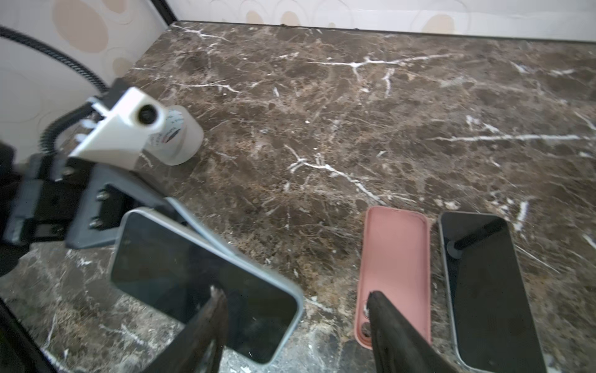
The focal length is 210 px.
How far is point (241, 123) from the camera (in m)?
0.403
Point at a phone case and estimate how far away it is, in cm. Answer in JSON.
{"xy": [396, 241], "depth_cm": 25.9}
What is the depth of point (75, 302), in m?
0.320
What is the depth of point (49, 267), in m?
0.359
